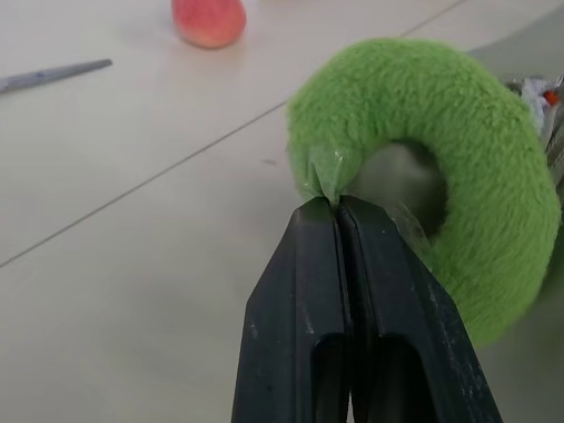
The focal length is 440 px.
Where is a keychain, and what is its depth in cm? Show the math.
Location: (462, 147)
Opposite edges: (319, 70), (549, 264)
Span in the image = sqrt((549 - 319)^2 + (264 - 70)^2) = 301 px
True span: about 6.5 cm
Depth = focal length * true span / span in the image = 440 * 6.5 / 301 = 9.5 cm
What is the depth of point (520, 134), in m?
0.09
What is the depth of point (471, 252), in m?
0.09
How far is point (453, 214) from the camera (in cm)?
9.4
